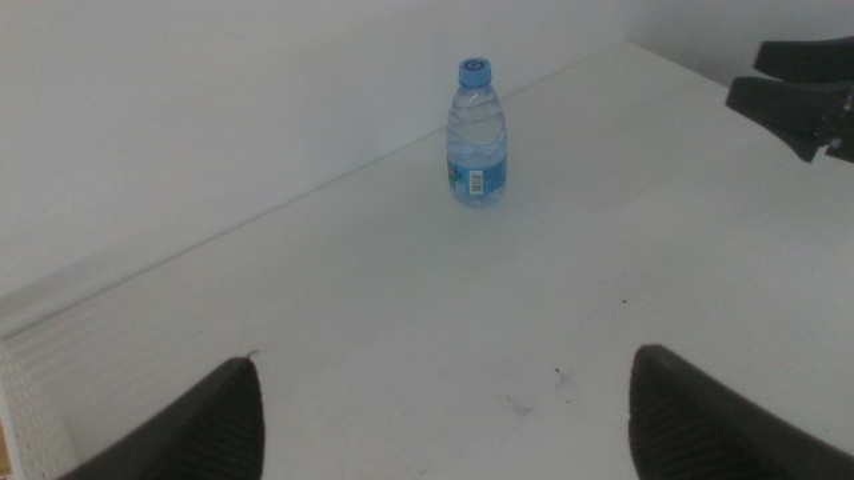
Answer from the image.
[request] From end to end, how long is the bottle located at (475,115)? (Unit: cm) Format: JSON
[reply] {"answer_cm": 16.3}
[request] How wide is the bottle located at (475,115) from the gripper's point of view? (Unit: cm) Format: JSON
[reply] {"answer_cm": 6.0}
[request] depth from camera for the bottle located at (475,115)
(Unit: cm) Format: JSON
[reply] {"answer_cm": 60.1}
